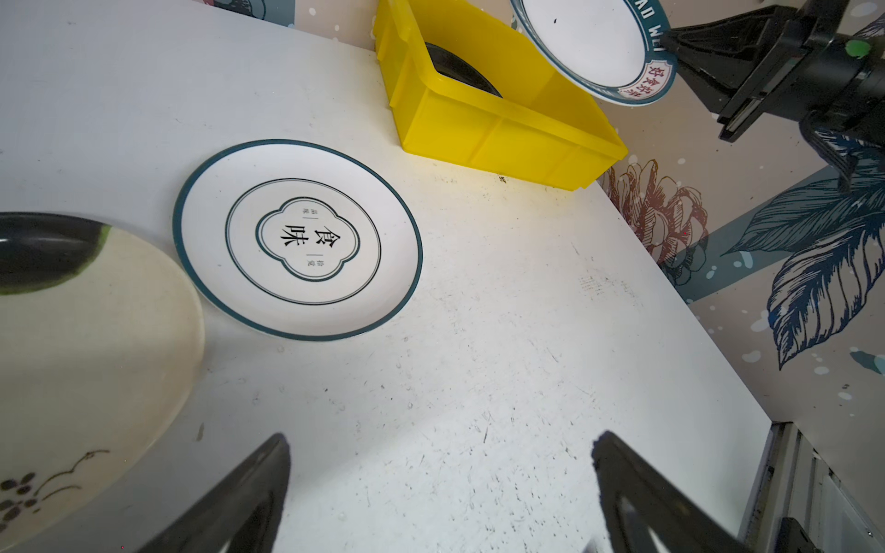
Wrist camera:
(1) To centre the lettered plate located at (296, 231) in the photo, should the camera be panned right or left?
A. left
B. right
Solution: A.
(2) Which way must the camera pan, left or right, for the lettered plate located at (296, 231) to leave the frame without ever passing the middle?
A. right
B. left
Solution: A.
